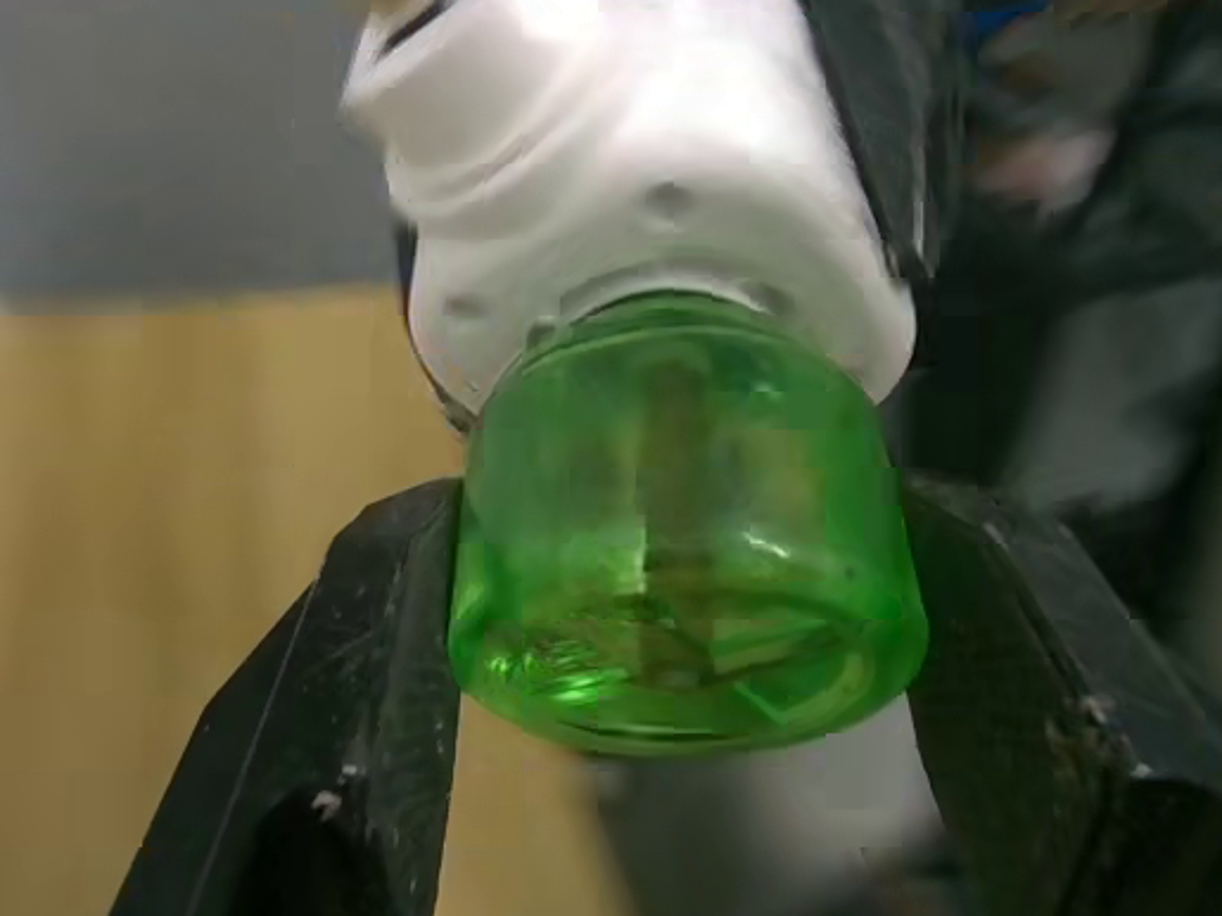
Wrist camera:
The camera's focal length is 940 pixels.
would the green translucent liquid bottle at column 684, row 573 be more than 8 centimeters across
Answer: no
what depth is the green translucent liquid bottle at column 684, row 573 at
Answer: 0.071 meters
